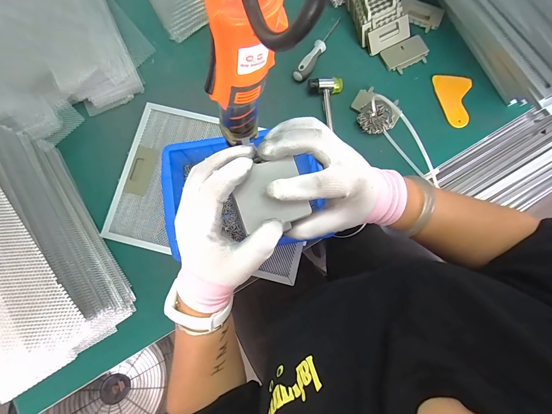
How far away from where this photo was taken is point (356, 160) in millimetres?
278

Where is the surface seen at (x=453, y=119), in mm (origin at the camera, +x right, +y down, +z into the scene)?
(324, -159, 514)

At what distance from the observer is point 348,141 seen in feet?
1.720

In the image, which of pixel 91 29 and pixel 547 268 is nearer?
pixel 547 268

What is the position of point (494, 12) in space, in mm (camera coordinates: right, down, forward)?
(339, -302, 437)

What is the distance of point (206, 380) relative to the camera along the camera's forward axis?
1.021 feet

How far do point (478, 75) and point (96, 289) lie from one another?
747 millimetres

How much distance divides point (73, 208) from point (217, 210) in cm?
38.6

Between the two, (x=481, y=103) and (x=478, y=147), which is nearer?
(x=481, y=103)

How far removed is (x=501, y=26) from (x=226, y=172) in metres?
0.514

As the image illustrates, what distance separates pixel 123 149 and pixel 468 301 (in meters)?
0.559

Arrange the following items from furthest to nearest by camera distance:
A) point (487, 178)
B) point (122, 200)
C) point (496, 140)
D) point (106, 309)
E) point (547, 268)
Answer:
point (487, 178)
point (496, 140)
point (122, 200)
point (106, 309)
point (547, 268)

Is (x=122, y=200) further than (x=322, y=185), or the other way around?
(x=122, y=200)

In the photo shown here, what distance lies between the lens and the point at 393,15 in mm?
516

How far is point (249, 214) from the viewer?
239mm

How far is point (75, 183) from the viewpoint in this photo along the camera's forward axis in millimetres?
503

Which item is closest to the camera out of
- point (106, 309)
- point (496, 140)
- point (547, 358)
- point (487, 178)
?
point (547, 358)

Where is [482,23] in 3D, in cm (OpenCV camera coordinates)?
(34.0, -30.3, 46.5)

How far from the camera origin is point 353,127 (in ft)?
1.690

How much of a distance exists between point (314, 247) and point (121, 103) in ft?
2.873

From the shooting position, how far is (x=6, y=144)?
16.46 inches

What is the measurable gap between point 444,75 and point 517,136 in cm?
40.1

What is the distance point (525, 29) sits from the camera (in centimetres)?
41.1
